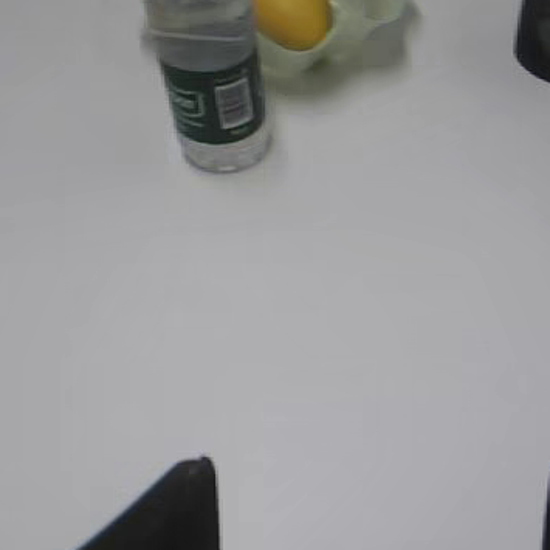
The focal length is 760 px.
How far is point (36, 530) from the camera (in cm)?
32.9
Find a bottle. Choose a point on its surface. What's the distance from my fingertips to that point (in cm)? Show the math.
Where the fingertips would meet: pixel (382, 518), depth: about 12.0 cm
Bottle: pixel (199, 5), depth: about 39.3 cm
Forward = object depth - fingertip depth = 39.3 - 12.0 = 27.3 cm
Right of the fingertips: about -8.9 cm
Down from the fingertips: about -19.1 cm
Total distance = sqrt(forward^2 + right^2 + down^2) = sqrt(27.3^2 + (-8.9)^2 + (-19.1)^2) = 34.5 cm
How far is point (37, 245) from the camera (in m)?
0.430
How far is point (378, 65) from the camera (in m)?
0.554
